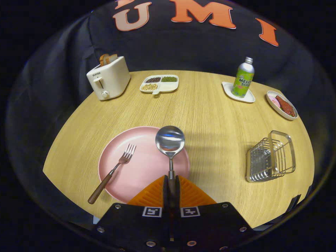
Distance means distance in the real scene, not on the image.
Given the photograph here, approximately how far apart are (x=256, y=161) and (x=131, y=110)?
1.338ft

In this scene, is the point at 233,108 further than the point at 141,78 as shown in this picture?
No

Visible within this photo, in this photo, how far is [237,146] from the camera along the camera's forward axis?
0.844 feet

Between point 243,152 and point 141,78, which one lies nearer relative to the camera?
point 243,152

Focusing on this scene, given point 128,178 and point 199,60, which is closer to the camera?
point 128,178

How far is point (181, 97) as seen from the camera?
1.364 ft

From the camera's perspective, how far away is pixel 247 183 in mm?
184

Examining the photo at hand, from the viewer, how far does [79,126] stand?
359mm

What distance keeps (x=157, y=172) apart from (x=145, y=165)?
3.6 cm

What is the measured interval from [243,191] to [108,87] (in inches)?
22.99

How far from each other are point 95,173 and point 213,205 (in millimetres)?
296

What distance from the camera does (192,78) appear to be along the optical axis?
0.526 metres

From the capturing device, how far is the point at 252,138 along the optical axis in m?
0.263

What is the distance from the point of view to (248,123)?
30.3 cm

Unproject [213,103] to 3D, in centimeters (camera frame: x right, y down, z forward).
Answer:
(16.4, -9.4, 38.2)

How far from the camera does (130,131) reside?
0.281 meters

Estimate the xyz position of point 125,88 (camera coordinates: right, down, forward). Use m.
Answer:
(-0.206, -0.212, 0.508)
